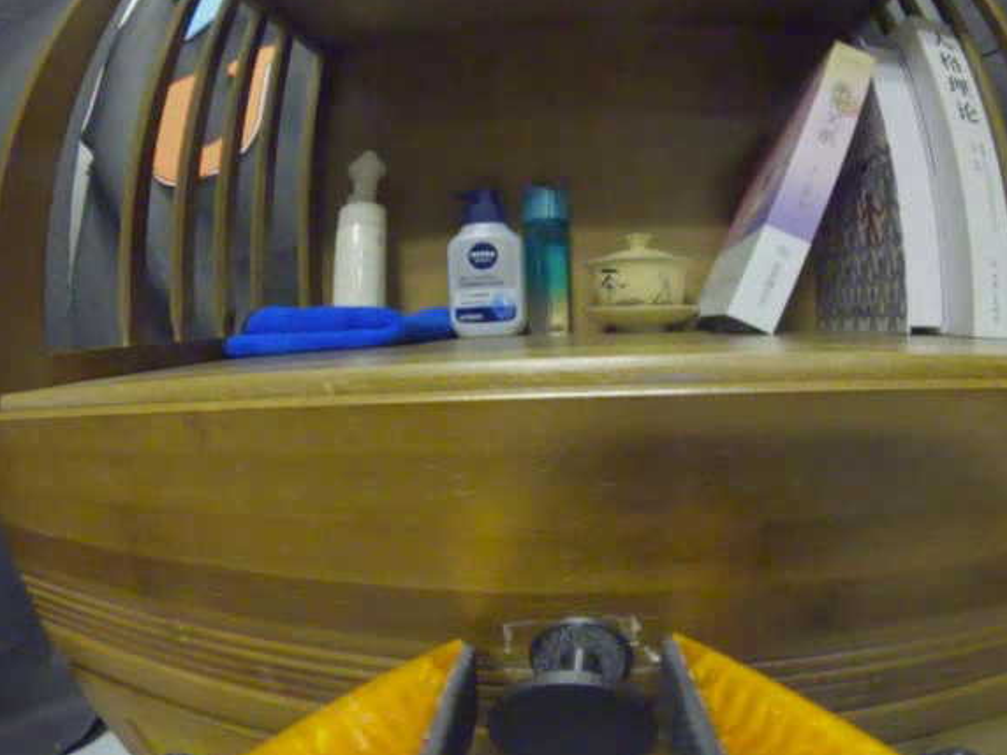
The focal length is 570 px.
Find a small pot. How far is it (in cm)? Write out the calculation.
Location: (641, 271)
Opposite edges: (591, 273), (682, 267)
Apparent size = sqrt((682 - 591)^2 + (273 - 267)^2) = 91 px
True size ≈ 6.6 cm
Distance = focal length * true size / apparent size = 570 * 6.6 / 91 = 41.3 cm
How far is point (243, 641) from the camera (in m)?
0.15
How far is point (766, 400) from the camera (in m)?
0.13
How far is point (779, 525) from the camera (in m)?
0.13
